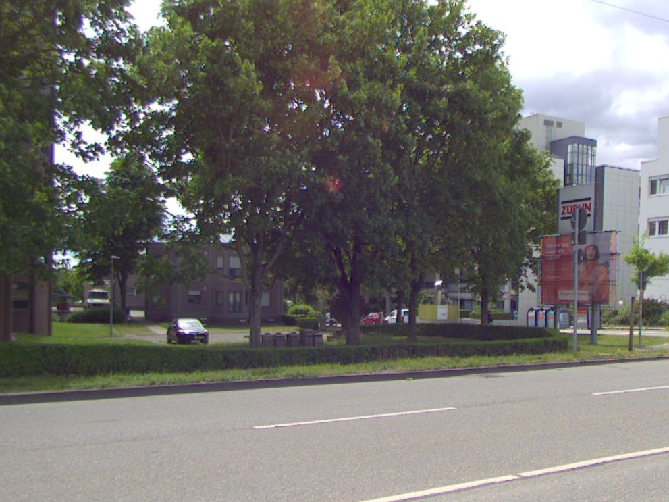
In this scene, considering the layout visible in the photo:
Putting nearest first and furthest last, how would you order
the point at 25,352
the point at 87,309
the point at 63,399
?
the point at 63,399 < the point at 25,352 < the point at 87,309

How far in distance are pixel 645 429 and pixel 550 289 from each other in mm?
23985

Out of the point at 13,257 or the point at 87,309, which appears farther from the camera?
the point at 87,309

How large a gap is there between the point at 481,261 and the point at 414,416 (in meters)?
25.6

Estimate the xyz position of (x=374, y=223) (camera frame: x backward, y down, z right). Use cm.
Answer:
(-1988, -78, 120)

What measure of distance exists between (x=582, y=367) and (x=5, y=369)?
12.9 m

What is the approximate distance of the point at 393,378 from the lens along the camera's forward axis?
1226 cm

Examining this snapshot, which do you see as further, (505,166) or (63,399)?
(505,166)

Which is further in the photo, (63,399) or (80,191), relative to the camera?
(80,191)

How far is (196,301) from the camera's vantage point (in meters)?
54.2

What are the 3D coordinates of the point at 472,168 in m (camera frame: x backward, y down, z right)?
(-22.95, -2.70, 4.74)

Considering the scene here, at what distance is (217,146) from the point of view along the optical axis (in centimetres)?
1929

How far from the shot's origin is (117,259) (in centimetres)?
6180

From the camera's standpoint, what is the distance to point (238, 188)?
1786 cm

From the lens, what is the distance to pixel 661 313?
4763cm

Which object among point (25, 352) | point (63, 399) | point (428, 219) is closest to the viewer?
point (63, 399)

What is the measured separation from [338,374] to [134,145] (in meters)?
9.40

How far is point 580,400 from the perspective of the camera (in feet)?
31.3

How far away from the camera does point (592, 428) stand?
7.48m

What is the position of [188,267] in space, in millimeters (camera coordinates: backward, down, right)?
(-17090, 430, -3721)

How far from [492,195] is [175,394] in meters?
17.7

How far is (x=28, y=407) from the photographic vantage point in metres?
8.94

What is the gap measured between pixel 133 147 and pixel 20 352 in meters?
6.05
